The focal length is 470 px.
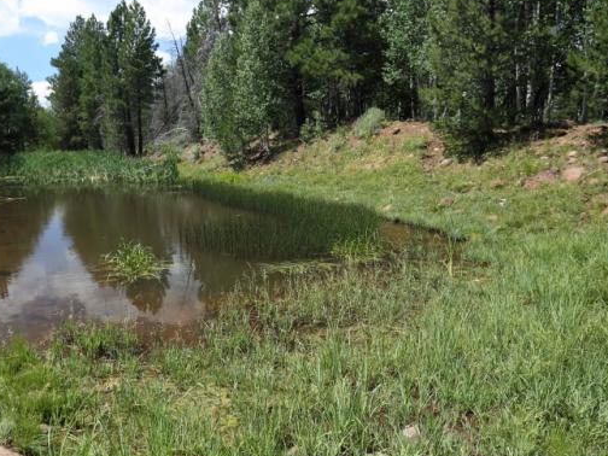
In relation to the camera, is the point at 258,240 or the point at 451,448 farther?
the point at 258,240

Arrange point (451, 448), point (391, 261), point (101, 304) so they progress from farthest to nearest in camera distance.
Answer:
point (391, 261) > point (101, 304) > point (451, 448)

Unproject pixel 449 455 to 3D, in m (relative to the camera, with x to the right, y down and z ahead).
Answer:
(1.16, 1.84, 3.90)

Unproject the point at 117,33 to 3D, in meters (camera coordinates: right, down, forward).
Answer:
(-22.12, -23.00, 55.12)

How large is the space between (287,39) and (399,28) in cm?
962

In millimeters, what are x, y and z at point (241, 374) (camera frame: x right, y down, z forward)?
(-743, 1732, 5494)

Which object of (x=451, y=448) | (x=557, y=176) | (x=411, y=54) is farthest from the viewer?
(x=411, y=54)

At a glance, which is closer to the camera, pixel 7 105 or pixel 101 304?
pixel 101 304

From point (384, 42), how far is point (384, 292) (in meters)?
27.4

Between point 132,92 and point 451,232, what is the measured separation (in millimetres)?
46002

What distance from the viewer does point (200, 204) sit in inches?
906

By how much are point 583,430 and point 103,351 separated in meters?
5.72

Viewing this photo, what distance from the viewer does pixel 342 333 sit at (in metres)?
7.11

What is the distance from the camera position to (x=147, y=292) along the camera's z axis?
9.59m

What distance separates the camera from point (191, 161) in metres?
43.4

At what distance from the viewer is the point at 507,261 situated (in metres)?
10.8

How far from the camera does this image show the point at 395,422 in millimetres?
4403

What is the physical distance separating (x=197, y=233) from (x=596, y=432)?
42.8 ft

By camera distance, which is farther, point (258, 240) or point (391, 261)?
point (258, 240)

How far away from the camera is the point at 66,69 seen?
200 ft

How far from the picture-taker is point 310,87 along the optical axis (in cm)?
3863

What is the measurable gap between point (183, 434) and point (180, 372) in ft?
6.04

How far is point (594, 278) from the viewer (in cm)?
818
